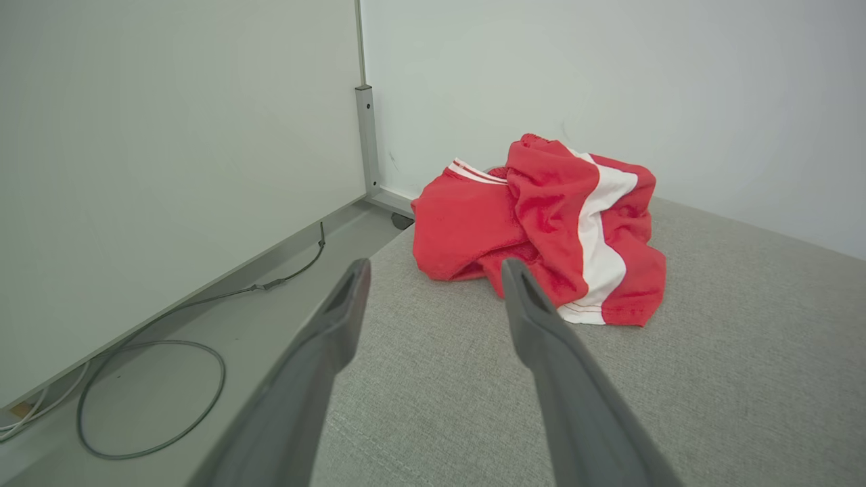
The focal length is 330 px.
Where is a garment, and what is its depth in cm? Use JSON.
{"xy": [541, 222], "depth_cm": 28.9}
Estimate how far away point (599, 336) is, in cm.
26.2
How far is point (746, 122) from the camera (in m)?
0.490
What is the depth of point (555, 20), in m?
0.570
